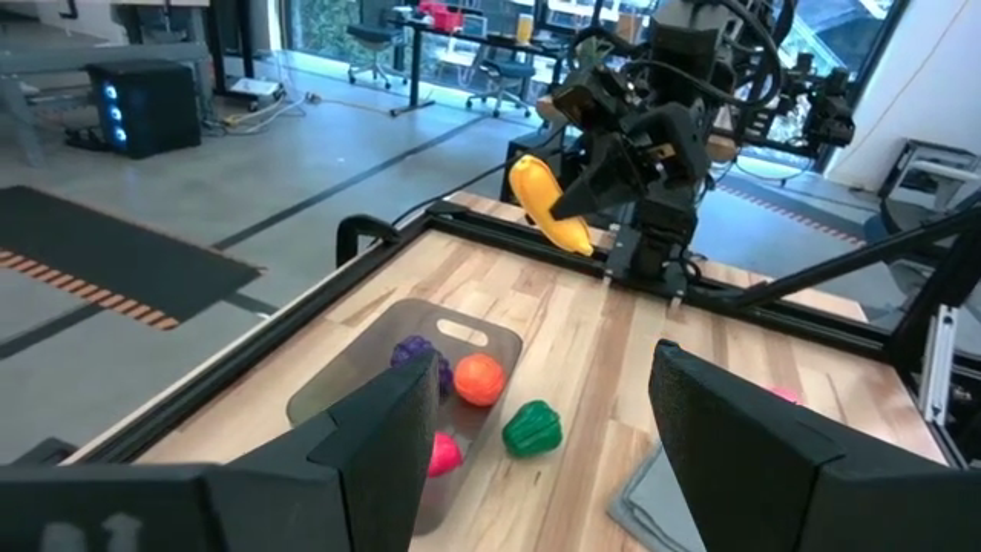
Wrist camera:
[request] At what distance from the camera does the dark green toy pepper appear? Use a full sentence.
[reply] Looking through the camera, the dark green toy pepper is about 448 millimetres away.
